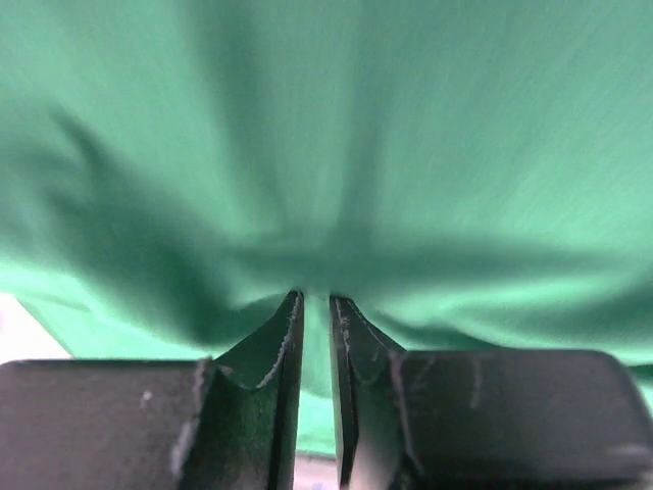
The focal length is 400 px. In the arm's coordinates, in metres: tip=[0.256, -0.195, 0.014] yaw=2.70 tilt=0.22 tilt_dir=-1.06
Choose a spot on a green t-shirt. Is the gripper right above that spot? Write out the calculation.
Green t-shirt: at (436, 162)
Going straight down, the gripper lands at: (318, 296)
Offset right in the picture ~ 0.031 m
Offset up in the picture ~ 0.062 m
Picture right, in the arm's axes = (cos(yaw), sin(yaw)) = (cos(2.70), sin(2.70)) = (-0.904, 0.427)
Picture up, in the arm's axes = (-sin(yaw), cos(yaw)) = (-0.427, -0.904)
Move = offset right * picture right + offset up * picture up = 0.031 * (-0.904, 0.427) + 0.062 * (-0.427, -0.904) = (-0.054, -0.043) m
Goal = tip + move = (0.256, -0.195) + (-0.054, -0.043) = (0.202, -0.238) m
Distance to move = sqrt((-0.054)**2 + (-0.043)**2) = 0.069 m
Lined up (within 0.02 m)? 0.069 >= 0.02, so no
